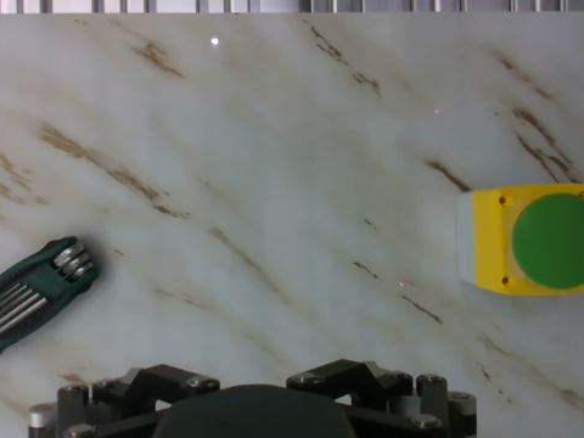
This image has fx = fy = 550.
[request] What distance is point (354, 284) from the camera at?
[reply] 43.1 cm.
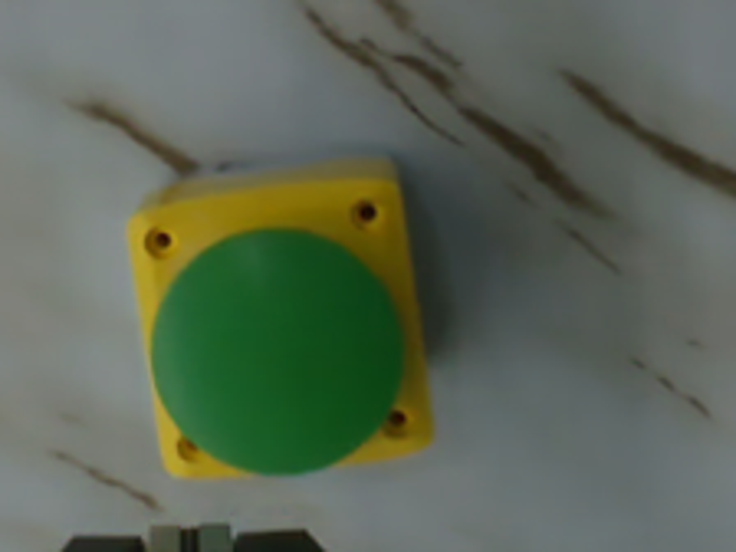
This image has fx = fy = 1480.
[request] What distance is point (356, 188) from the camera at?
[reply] 36.7 cm.
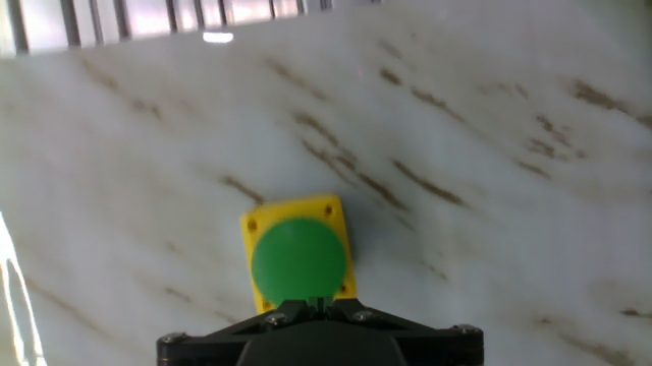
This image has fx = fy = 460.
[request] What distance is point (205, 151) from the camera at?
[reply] 37.1 cm.
